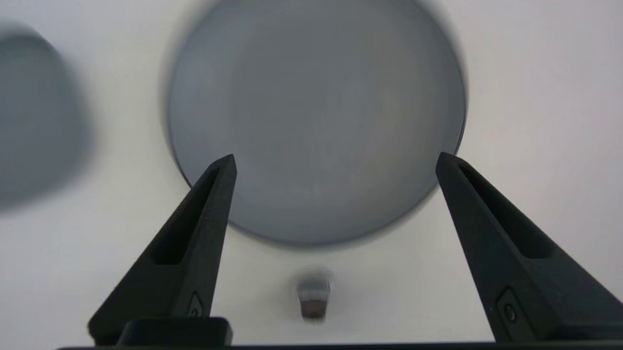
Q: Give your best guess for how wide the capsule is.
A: around 1.0 inches
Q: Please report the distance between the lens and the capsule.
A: around 9.2 inches
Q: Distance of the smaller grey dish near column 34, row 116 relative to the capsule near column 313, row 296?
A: around 11.0 inches
